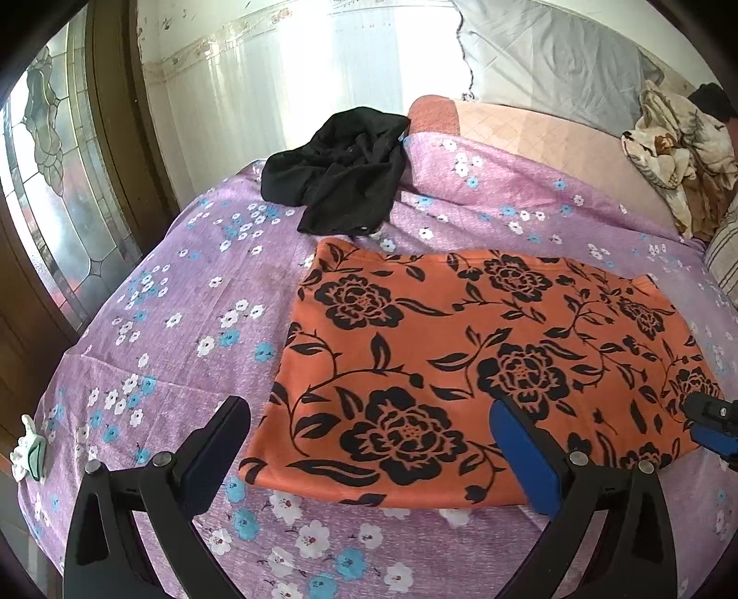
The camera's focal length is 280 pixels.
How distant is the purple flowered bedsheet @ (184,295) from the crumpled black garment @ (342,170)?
The crumpled black garment @ (342,170) and the purple flowered bedsheet @ (184,295) are 297 mm apart.

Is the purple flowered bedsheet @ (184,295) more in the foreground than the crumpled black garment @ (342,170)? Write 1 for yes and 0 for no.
1

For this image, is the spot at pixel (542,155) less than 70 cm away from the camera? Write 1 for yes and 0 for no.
1

